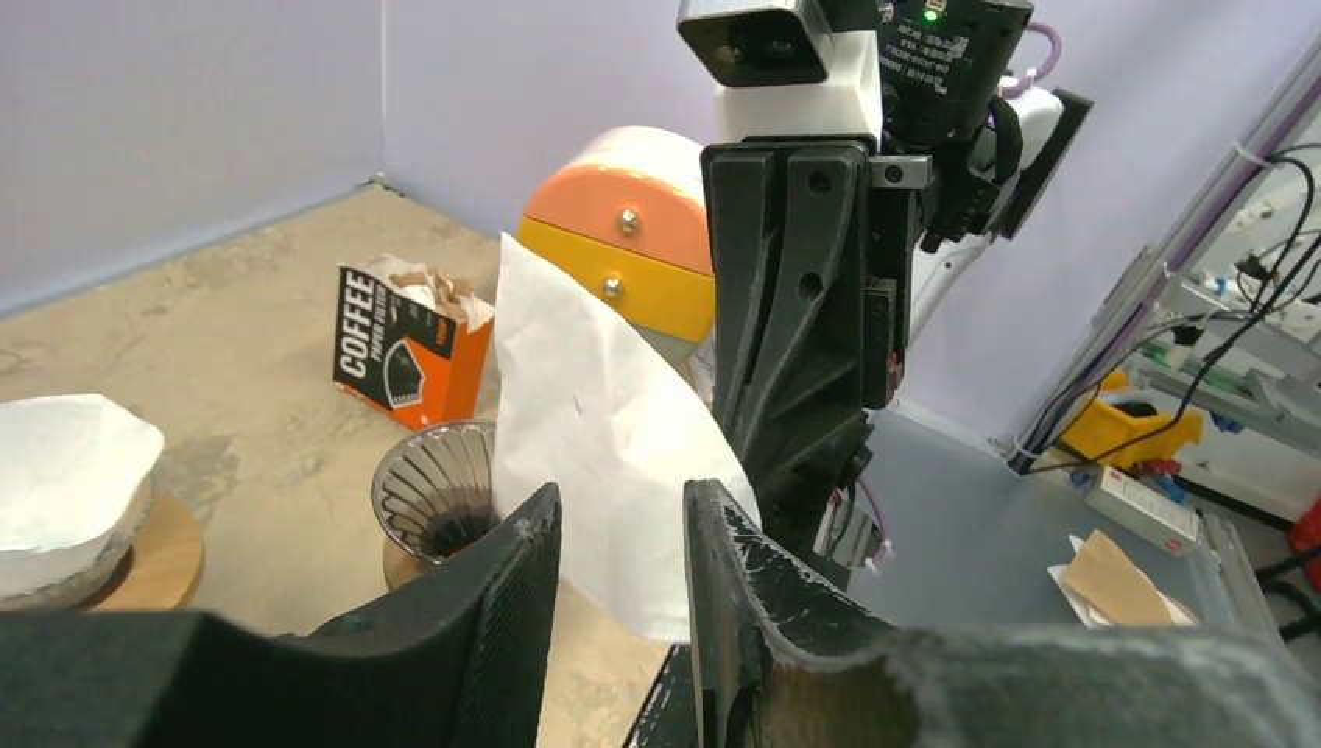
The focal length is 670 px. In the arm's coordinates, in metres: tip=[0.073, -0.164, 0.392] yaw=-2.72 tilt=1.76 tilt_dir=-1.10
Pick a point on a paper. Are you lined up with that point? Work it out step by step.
Paper: at (80, 448)
Going straight down, the gripper lands: below the picture
Error right in the picture ≈ -0.248 m
Error up in the picture ≈ 0.141 m
Picture right, in the arm's axes = (cos(yaw), sin(yaw)) = (cos(-2.72), sin(-2.72)) = (-0.912, -0.409)
Picture up, in the arm's axes = (-sin(yaw), cos(yaw)) = (0.409, -0.912)
Move = error right × picture right + error up × picture up = -0.248 × (-0.912, -0.409) + 0.141 × (0.409, -0.912) = (0.284, -0.027) m
New position = tip + move = (0.073, -0.164) + (0.284, -0.027) = (0.357, -0.191) m
Distance to move = √(0.284² + (-0.027)²) = 0.285 m
Lined up (within 0.02 m)? 0.285 ≥ 0.02, so no
